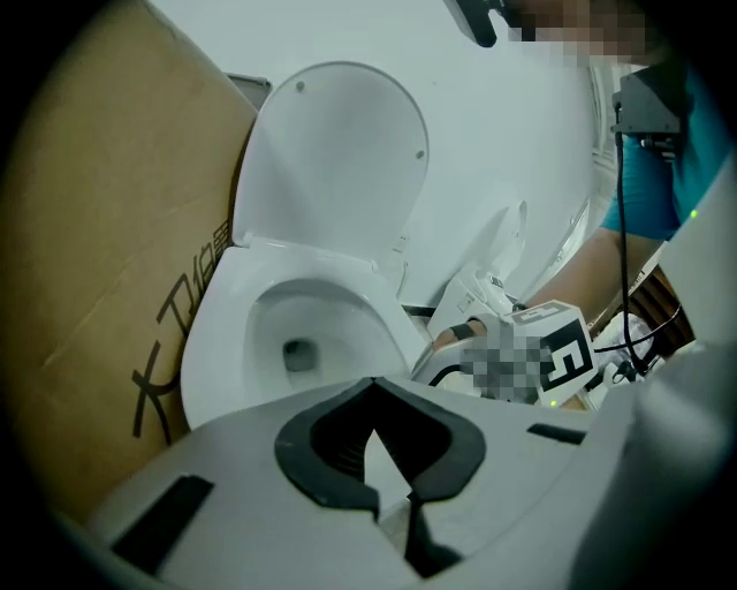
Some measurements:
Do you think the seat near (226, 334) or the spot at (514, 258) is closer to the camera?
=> The seat near (226, 334).
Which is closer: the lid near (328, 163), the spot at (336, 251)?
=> The lid near (328, 163).
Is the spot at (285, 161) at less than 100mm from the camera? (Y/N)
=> N.
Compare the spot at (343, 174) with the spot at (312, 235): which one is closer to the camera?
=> The spot at (343, 174).
